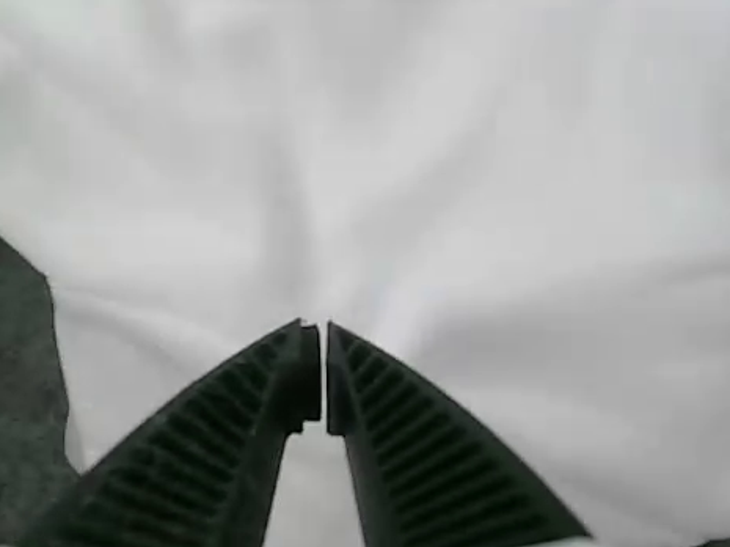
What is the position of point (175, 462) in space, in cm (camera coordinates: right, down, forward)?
(-2.5, 2.5, 9.4)

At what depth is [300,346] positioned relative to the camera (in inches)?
4.84

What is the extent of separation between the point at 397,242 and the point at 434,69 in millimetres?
41

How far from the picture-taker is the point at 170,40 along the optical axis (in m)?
0.168

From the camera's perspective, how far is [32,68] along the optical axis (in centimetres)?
17.1

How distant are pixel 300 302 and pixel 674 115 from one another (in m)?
0.096

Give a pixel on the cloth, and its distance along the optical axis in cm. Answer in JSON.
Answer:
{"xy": [496, 197], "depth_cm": 16.5}

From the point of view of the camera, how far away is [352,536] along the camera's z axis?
0.545ft

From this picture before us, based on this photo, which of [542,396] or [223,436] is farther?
[542,396]

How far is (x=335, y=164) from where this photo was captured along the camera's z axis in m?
0.167

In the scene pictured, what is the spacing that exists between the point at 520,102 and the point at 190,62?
3.08 inches

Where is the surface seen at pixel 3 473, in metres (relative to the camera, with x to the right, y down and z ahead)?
(-0.087, 0.048, 0.175)

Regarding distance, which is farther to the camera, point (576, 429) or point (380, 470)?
point (576, 429)

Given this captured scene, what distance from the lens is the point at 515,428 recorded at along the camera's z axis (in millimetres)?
164

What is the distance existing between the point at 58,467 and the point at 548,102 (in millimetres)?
145

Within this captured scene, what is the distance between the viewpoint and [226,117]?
0.552 ft

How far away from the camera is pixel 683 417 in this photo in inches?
6.33
